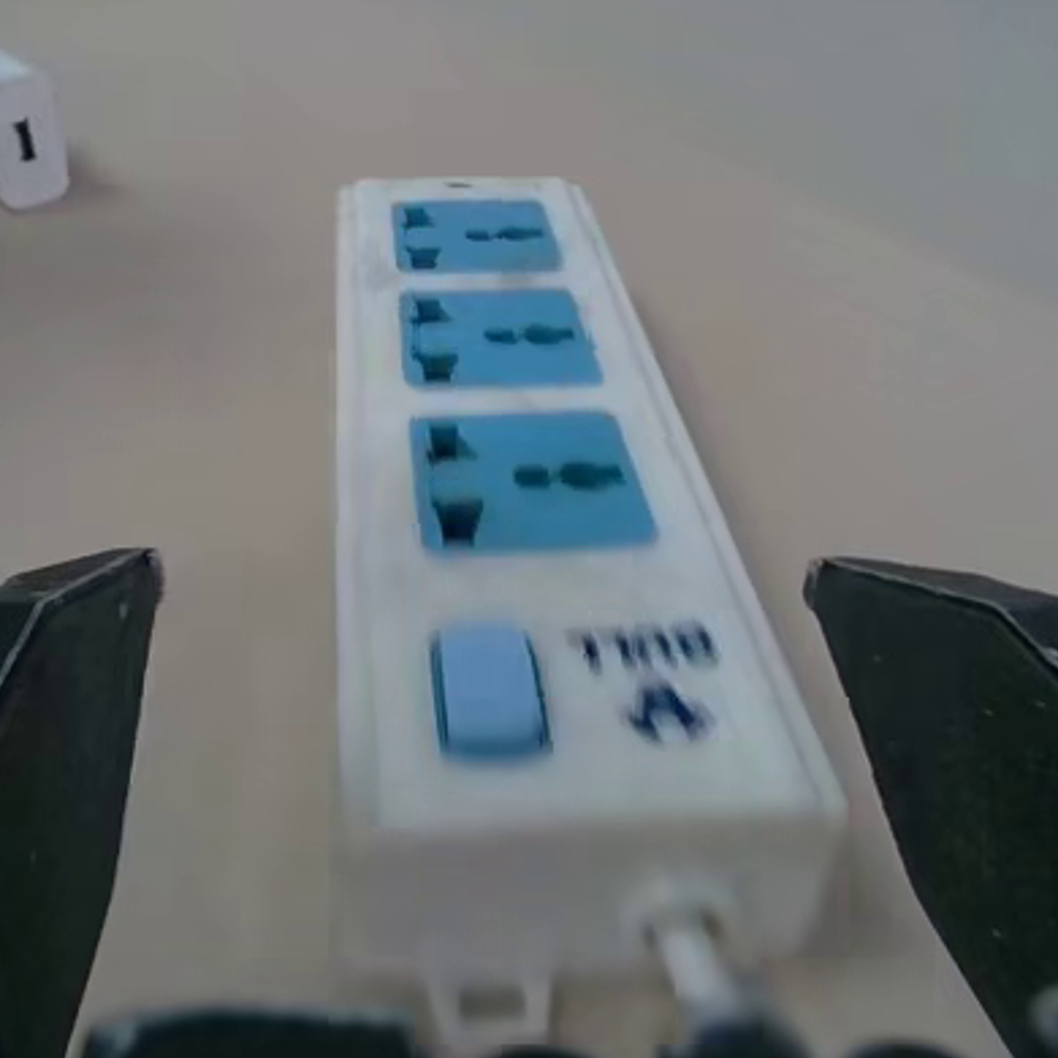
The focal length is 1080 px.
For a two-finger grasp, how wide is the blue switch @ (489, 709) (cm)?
1.3 centimetres
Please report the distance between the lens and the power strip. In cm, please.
12.2 centimetres
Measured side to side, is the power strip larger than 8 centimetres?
No
